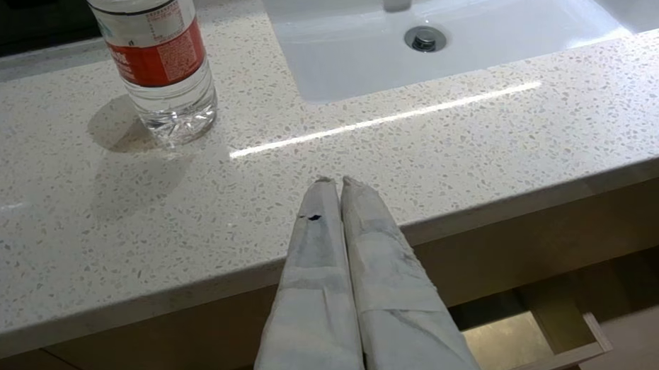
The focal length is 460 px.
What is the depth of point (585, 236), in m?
0.544
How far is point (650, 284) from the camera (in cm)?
91.5
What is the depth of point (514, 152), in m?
0.364
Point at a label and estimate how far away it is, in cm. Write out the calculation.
Pixel: (153, 38)
Endpoints: (111, 52), (198, 28)
Size in pixels = sqrt((198 - 111)^2 + (52 - 28)^2) = 90 px
Real size: about 5.9 cm
Depth = focal length * real size / size in pixels = 460 * 5.9 / 90 = 30.2 cm
